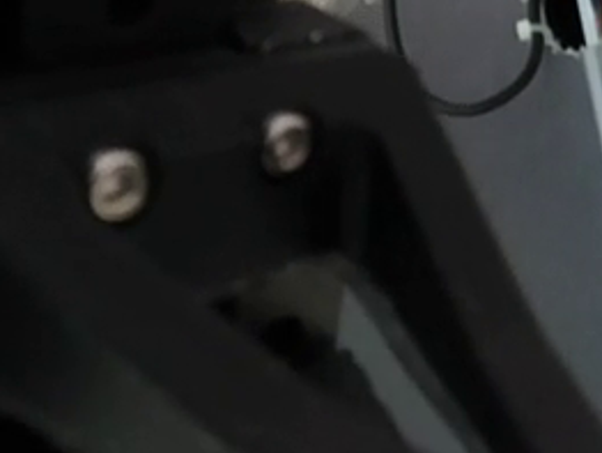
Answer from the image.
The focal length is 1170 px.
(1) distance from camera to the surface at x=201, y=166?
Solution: approx. 117 mm
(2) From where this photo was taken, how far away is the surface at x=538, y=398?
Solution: approx. 105 mm
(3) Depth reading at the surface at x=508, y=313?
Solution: approx. 114 mm
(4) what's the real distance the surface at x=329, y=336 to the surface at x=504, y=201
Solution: approx. 367 mm
